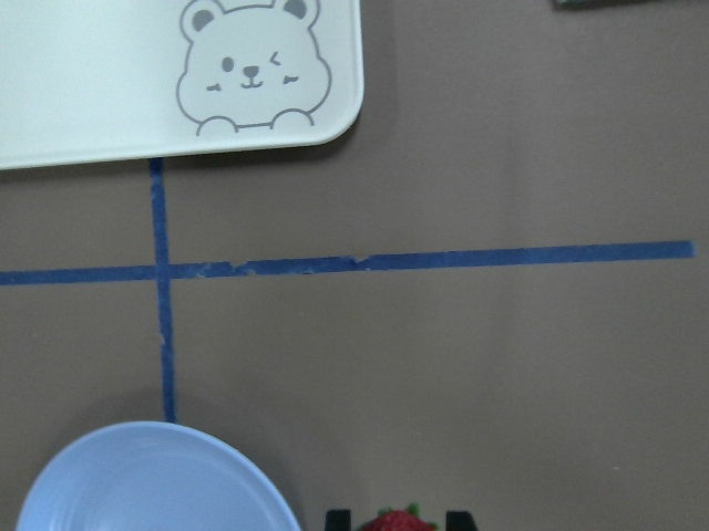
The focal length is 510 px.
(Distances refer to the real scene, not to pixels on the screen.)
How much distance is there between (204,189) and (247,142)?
4.3cm

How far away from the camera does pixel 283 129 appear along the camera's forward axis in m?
0.323

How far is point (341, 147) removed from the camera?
319 mm

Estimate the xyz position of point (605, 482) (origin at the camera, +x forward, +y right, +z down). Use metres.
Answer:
(0.297, 0.145, 0.127)

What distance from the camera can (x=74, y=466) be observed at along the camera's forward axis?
1.083 ft

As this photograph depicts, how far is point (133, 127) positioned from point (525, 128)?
0.250m

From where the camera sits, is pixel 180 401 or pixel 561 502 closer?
pixel 561 502

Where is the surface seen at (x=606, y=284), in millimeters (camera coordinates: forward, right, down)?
(295, 144, 12)

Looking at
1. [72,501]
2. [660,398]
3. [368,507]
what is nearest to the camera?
[660,398]

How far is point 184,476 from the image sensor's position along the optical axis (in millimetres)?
333

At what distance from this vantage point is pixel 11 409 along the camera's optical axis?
0.358 meters

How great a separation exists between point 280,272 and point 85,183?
14.9 centimetres

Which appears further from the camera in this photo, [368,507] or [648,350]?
[368,507]

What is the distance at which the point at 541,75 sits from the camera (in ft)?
0.983

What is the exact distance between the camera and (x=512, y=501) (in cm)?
30.6

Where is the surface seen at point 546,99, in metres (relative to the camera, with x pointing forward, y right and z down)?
(0.299, 0.112, -0.097)

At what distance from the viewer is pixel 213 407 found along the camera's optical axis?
33.4cm

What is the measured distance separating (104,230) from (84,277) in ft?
0.115

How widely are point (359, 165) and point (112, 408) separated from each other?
232 millimetres

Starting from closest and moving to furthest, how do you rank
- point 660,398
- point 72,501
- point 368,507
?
point 660,398, point 368,507, point 72,501

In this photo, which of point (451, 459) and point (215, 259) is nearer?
point (451, 459)

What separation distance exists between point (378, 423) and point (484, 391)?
0.068 metres

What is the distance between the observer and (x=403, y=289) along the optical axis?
31.4 centimetres
